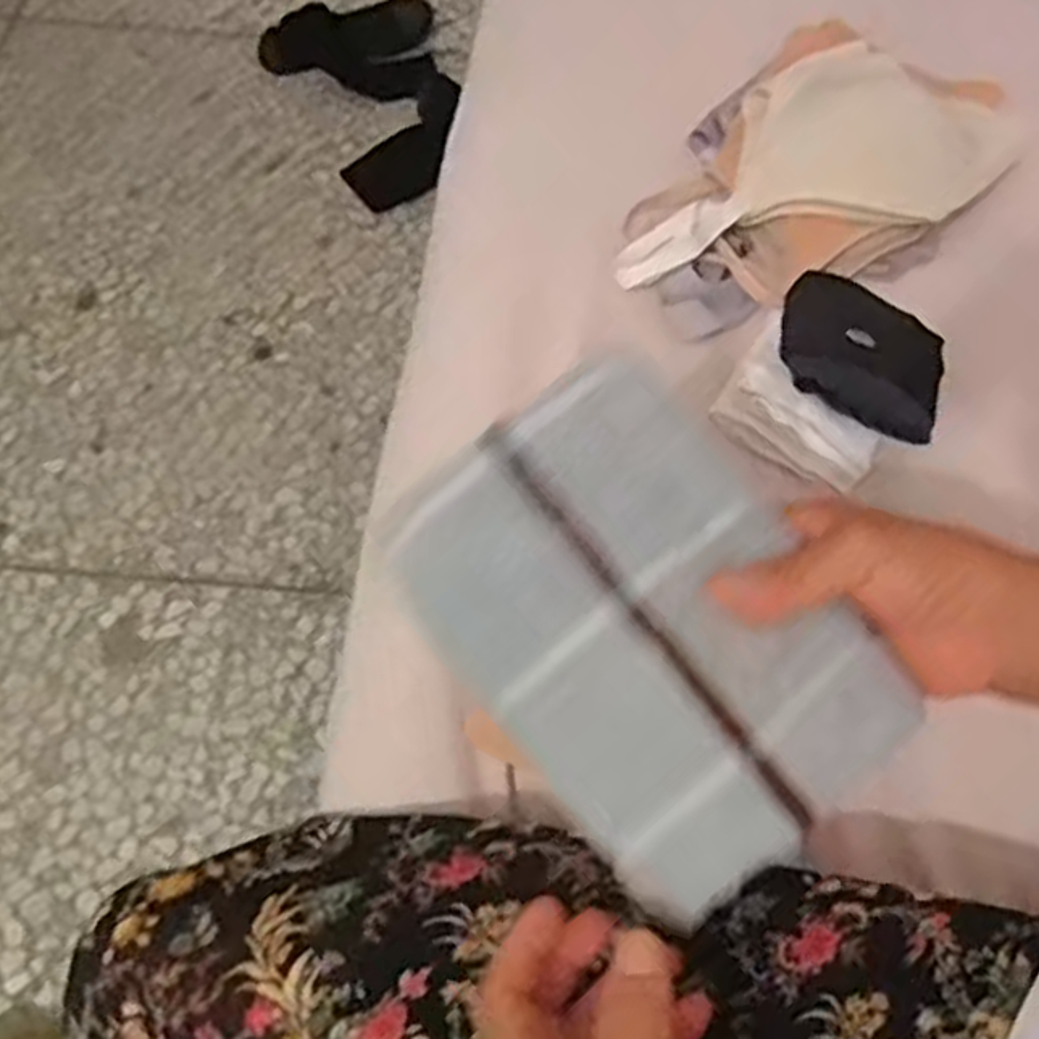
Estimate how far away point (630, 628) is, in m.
0.379
